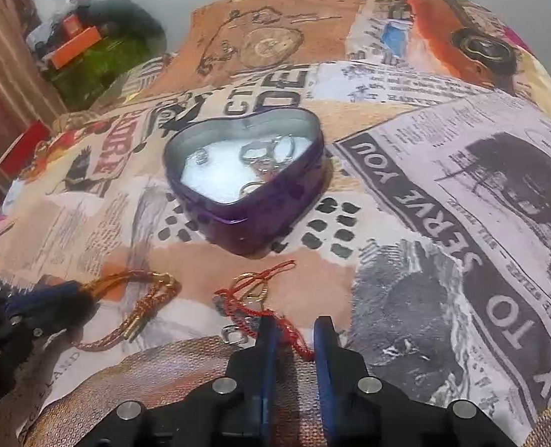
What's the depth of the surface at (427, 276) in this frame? Close to 12.4 centimeters.
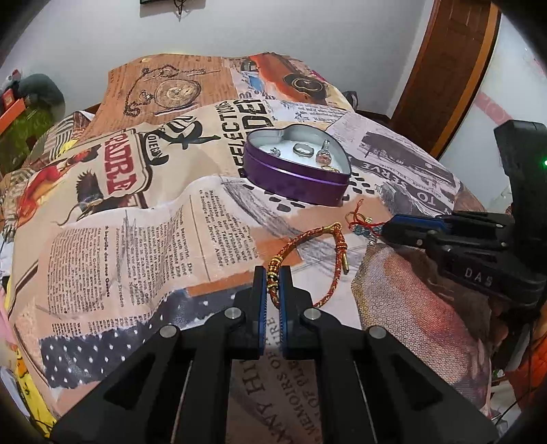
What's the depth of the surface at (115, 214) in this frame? Close to 14.6 centimeters.
